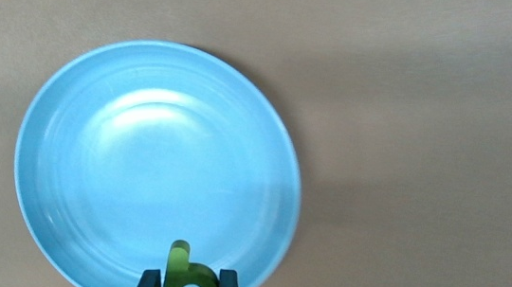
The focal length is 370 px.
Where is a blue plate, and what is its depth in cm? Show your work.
Position in the image: (150, 147)
Edge pixels: (15, 180), (296, 161)
Apparent size = sqrt((296 - 15)^2 + (180 - 161)^2) = 282 px
Actual size: about 19.6 cm
Distance = focal length * actual size / apparent size = 370 * 19.6 / 282 = 25.7 cm
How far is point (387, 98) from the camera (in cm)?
24.4
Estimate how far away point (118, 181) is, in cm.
27.5
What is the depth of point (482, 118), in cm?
24.1
